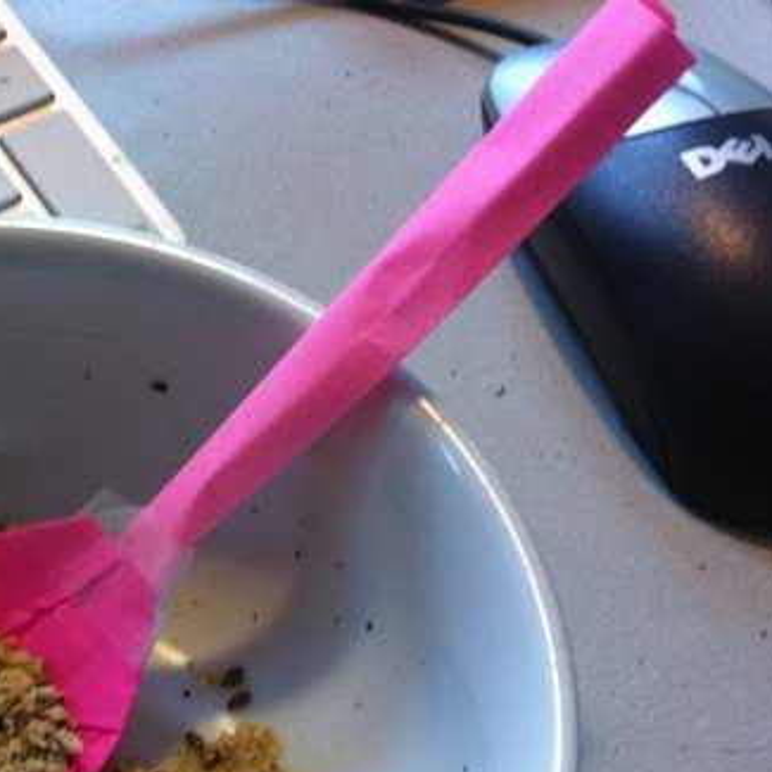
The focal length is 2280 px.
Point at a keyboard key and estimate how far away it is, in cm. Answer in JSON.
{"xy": [72, 172], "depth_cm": 39.8}
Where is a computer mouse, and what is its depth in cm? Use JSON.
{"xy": [744, 307], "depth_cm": 36.4}
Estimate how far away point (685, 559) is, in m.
0.376
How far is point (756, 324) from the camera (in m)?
0.363
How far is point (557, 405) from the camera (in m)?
0.391
